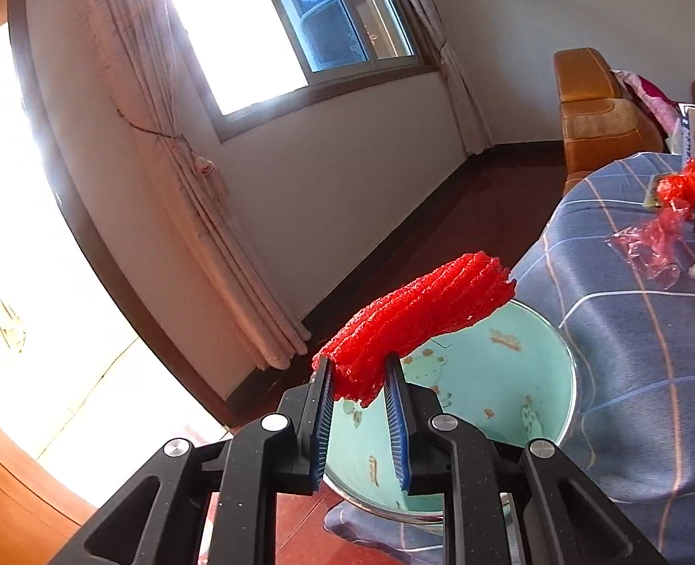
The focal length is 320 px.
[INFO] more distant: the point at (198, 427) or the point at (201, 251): point at (198, 427)
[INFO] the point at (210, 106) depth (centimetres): 87.1
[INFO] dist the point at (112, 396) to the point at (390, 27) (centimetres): 307.0
